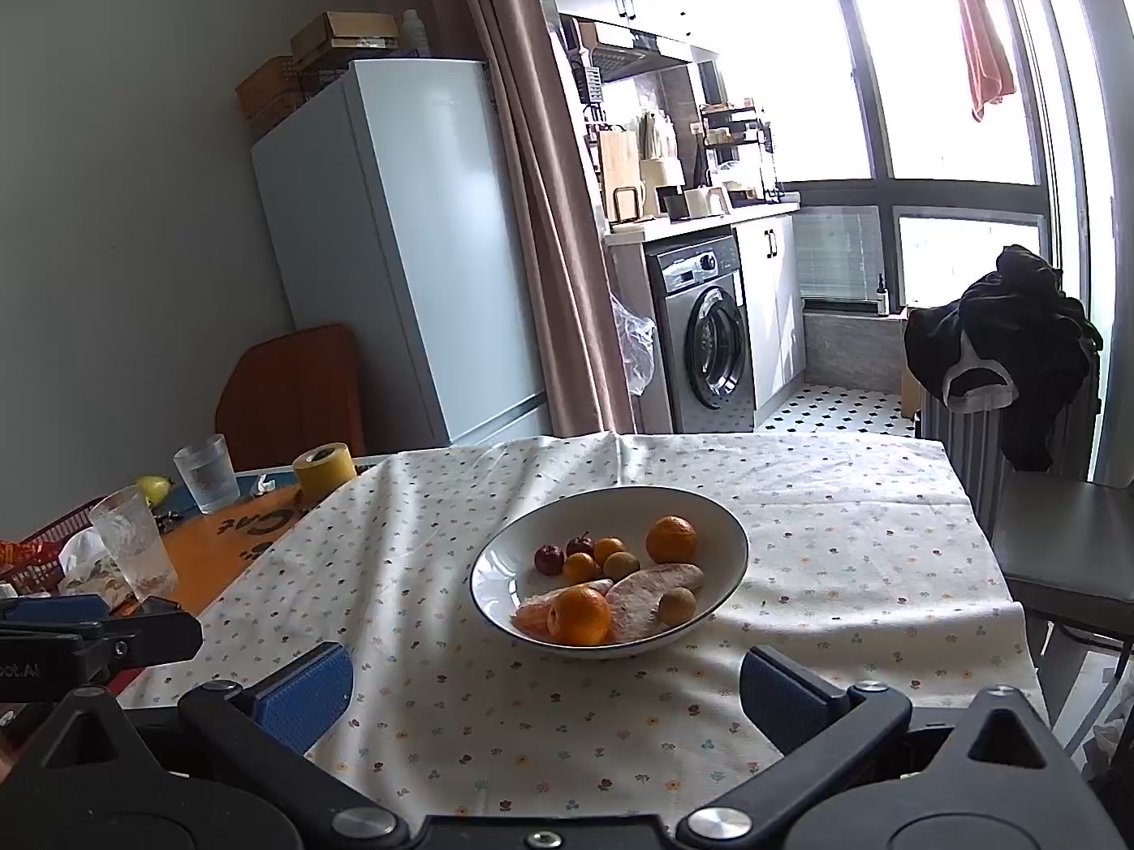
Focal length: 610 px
**Question:** To swap the large orange located at 672,541 and the yellow tape roll, which way should someone at the camera slide the yellow tape roll, left or right?
A. left
B. right
**Answer:** B.

**Question:** If the camera pans right, will the yellow tape roll drift toward the middle of the frame?
A. yes
B. no
**Answer:** B.

